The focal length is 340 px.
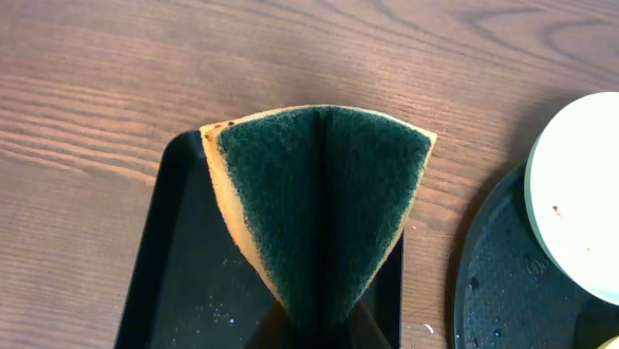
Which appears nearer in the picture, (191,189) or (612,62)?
(191,189)

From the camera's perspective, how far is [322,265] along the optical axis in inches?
2.92

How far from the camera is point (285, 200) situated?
71mm

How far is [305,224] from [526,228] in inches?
12.10

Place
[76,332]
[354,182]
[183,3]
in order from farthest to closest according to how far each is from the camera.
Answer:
[183,3] > [76,332] > [354,182]

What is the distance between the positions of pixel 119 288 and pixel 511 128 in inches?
15.19

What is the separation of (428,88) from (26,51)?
15.26 inches

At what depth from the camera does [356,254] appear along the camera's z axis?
7.0 cm

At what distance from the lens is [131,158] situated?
298 millimetres

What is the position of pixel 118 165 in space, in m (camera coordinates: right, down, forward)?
(-0.163, -0.008, 0.295)

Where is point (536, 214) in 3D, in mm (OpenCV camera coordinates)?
(193, 34, 285)

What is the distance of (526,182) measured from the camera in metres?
0.293

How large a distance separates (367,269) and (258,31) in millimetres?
337

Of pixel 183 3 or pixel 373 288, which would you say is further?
pixel 183 3

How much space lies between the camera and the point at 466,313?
27.4cm

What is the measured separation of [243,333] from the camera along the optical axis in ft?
0.852

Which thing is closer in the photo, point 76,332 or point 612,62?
point 76,332

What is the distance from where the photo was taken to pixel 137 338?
0.240m

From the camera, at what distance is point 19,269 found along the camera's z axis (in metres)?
0.262

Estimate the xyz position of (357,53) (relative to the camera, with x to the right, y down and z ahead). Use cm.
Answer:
(5.0, -12.6, 35.7)

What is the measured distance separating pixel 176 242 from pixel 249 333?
0.300 ft

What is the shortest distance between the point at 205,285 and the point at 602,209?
0.362 m

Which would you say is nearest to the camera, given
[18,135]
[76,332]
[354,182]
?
[354,182]
